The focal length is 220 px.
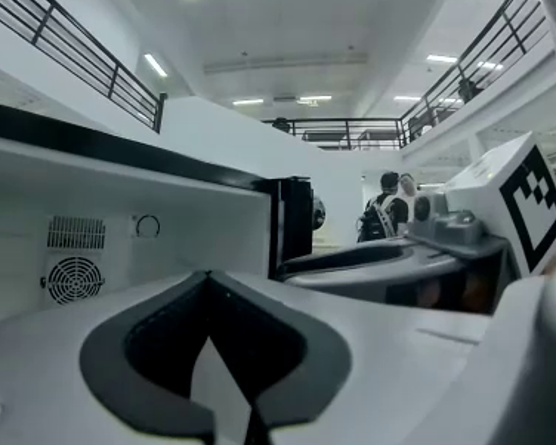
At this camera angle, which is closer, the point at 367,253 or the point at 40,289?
the point at 367,253

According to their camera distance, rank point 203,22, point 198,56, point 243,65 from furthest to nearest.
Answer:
1. point 243,65
2. point 198,56
3. point 203,22

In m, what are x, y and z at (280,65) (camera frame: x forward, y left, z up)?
(5.917, -0.345, 4.771)

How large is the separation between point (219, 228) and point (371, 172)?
18.691 ft

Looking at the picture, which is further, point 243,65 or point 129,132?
point 243,65

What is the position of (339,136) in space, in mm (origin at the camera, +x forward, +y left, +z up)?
(5998, -1784, 2262)

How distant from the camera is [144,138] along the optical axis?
360.4 cm

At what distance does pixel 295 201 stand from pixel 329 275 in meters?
0.177

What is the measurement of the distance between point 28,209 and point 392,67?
824.8 centimetres

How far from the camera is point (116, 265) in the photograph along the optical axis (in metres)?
0.308

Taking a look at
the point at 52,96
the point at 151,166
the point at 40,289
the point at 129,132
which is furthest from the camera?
the point at 129,132

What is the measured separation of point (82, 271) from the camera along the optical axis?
0.832ft

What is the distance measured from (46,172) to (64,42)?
11.396 feet

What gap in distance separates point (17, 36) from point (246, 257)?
3.057 m

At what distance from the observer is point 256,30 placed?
4.402 meters

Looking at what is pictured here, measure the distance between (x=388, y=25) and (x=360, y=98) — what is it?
3206 millimetres

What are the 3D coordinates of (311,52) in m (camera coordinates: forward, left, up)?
(5.427, -1.291, 4.774)

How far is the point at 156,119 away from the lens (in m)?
3.961

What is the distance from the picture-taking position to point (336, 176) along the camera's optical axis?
419.4cm

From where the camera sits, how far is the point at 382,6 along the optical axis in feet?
12.561

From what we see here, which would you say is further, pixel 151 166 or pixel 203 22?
pixel 203 22

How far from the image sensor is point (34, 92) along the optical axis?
1170 millimetres

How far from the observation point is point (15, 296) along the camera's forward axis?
0.175 metres
